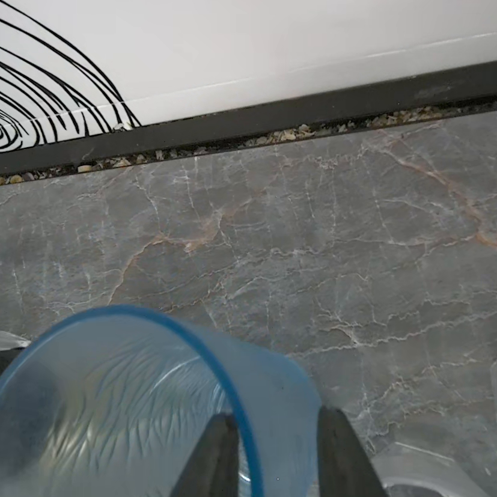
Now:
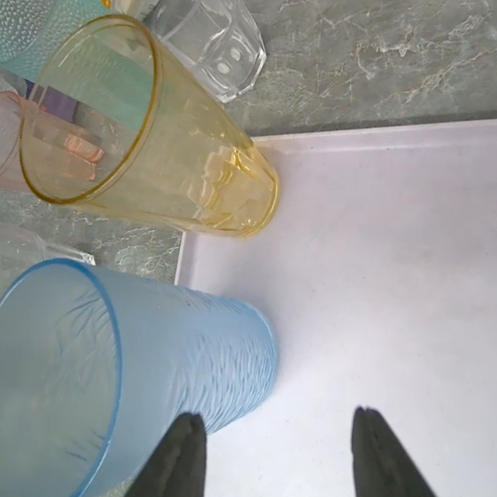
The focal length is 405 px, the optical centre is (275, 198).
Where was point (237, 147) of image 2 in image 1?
out of view
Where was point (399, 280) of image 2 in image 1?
out of view
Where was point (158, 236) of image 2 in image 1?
out of view
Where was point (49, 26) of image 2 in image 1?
out of view
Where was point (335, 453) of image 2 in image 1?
out of view
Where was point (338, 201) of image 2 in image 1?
out of view
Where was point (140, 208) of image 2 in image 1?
out of view
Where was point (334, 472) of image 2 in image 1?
out of view
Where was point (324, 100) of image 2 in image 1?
out of view
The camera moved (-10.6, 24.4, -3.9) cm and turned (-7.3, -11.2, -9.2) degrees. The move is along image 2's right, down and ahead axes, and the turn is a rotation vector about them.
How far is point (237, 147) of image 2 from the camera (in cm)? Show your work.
Match in image 1: out of view, so can't triangulate
Estimated depth ≈ 21.9 cm
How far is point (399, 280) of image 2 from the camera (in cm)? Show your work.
Match in image 1: out of view, so can't triangulate
Estimated depth ≈ 23.4 cm
